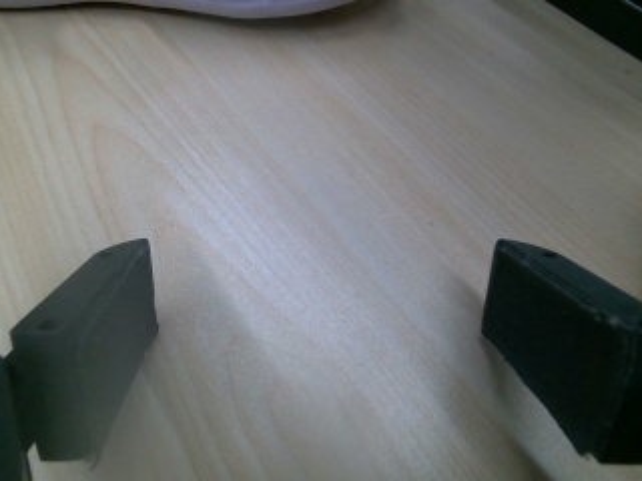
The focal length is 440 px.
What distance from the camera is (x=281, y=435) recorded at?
9.1 cm

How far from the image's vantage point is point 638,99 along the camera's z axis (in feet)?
0.481

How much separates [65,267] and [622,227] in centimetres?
14.6

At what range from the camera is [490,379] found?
101 mm

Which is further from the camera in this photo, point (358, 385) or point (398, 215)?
point (398, 215)

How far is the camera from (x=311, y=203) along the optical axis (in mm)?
121

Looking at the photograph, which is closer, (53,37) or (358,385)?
(358,385)

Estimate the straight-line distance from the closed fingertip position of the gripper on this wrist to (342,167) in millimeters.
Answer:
32

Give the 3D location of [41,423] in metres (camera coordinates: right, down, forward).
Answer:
(-0.039, 0.026, 0.057)

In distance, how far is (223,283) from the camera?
10.8 cm

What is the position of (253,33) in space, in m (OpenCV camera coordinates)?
(-0.024, -0.074, 0.154)

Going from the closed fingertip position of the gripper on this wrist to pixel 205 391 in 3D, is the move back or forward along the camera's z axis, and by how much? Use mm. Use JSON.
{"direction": "back", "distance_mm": 18}

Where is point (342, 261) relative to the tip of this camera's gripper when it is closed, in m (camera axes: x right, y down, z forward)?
(0.007, -0.001, 0.000)

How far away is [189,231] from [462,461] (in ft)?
0.272

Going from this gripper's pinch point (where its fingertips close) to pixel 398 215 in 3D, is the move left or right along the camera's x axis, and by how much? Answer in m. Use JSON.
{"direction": "right", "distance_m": 0.022}

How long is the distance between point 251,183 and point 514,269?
0.072 meters

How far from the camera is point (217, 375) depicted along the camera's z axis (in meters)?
0.096

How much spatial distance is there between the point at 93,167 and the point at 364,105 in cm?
8.5

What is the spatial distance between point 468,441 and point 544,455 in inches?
0.60

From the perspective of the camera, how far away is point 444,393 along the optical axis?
0.323 feet

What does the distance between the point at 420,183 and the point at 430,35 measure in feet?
0.215

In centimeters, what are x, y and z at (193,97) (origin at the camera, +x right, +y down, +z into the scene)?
(-4.1, -4.7, 13.8)

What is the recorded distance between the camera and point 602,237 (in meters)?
0.121

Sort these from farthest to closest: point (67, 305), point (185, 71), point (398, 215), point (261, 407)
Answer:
point (185, 71), point (398, 215), point (261, 407), point (67, 305)

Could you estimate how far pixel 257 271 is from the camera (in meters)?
0.110

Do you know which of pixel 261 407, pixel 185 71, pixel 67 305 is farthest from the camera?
pixel 185 71

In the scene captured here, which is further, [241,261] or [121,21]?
[121,21]
